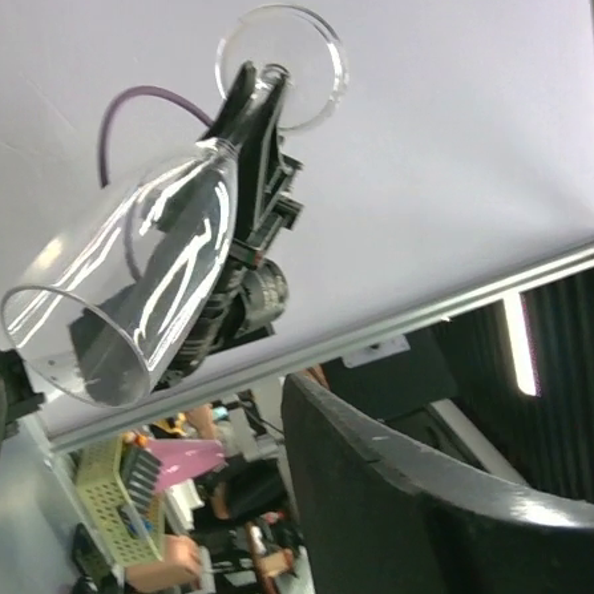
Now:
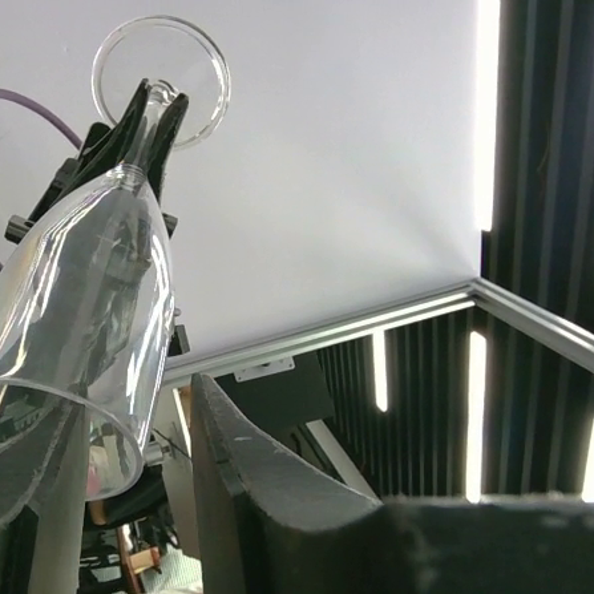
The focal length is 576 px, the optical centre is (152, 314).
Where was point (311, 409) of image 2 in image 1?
[432, 391]
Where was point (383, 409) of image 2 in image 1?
[528, 393]
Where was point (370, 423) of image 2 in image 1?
[514, 409]
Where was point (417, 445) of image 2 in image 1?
[575, 430]
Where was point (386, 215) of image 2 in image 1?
[491, 174]
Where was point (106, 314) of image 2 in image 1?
moved
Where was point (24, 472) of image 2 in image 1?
on the gripper
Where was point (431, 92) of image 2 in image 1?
[529, 33]
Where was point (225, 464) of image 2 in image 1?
on the gripper
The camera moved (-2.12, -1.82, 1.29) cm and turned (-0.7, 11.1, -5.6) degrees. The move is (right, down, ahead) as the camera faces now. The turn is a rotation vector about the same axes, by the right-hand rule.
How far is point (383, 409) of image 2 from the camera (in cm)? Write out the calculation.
Same point in image 1: (528, 393)
Lens distortion: small
Without the rotation = (528, 393) rotated by (0.7, -11.1, 5.6) degrees = (377, 406)
Disparity in x = 377 - 383 = -6 px, too small to triangulate
Depth by eye ~ 417.3 cm
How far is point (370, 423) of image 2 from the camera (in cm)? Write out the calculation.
Same point in image 1: (514, 409)
Lens distortion: small
Without the rotation = (514, 409) rotated by (0.7, -11.1, 5.6) degrees = (364, 420)
Disparity in x = 364 - 370 = -6 px, too small to triangulate
Depth by eye ~ 442.9 cm
